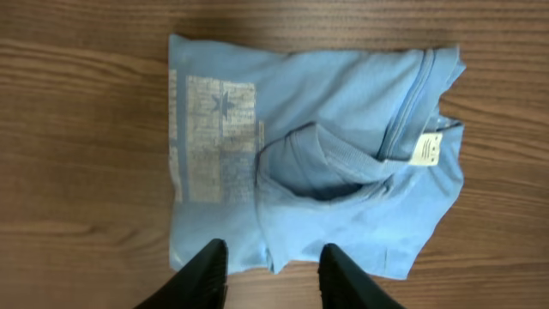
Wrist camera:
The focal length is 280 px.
Question: In this wrist-cam shot, is the label seen at column 427, row 147 right of the fingers?
[A] No
[B] Yes
Answer: B

Question: Side offset from my fingertips to the T-shirt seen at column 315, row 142?
[A] 1.2 inches to the right
[B] 1.2 inches to the left
Answer: A

Question: how far is the label seen at column 427, row 147 in front of gripper along the direction its pointing
[A] 14.9 inches
[B] 8.6 inches
[C] 2.9 inches
[D] 5.0 inches
Answer: D

